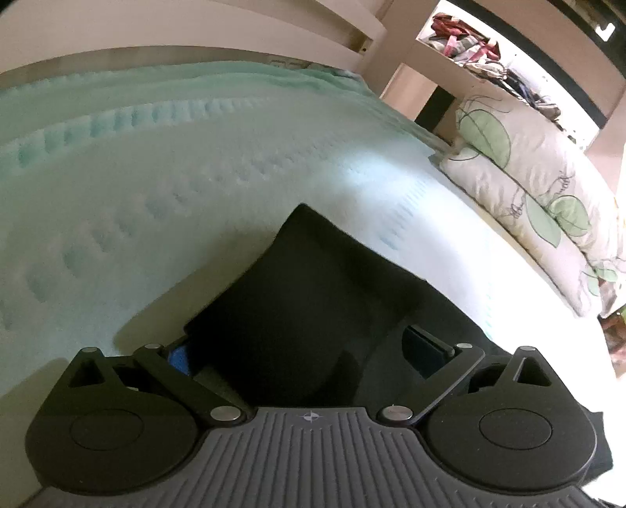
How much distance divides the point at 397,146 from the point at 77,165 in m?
0.562

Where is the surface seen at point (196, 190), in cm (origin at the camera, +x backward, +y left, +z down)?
(-20.7, 8.7, -5.3)

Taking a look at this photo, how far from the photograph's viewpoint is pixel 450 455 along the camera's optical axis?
0.043m

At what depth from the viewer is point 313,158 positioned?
1.081 ft

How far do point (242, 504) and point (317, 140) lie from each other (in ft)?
1.306

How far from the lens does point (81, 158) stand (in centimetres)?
17.0

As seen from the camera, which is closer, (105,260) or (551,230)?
(105,260)

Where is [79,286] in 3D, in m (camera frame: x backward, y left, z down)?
(-0.119, 0.124, 0.014)

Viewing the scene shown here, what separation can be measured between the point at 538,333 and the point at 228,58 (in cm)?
68.2

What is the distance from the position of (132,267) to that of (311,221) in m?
0.111

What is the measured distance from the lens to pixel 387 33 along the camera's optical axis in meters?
0.794

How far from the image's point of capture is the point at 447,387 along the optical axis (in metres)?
0.067

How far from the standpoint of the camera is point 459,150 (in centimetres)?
56.4

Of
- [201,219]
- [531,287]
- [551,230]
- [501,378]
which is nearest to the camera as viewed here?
[501,378]

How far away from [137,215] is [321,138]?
0.968ft

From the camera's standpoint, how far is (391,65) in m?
0.861

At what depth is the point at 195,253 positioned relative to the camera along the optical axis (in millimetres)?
171

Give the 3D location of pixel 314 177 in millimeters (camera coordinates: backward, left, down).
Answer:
(-301, -5, -88)

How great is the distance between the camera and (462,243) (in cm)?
38.0

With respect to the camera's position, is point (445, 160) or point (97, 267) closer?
point (97, 267)

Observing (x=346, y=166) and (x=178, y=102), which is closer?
(x=178, y=102)

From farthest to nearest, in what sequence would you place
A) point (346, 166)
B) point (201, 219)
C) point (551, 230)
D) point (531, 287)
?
point (551, 230)
point (531, 287)
point (346, 166)
point (201, 219)

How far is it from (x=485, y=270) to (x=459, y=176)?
0.973 feet
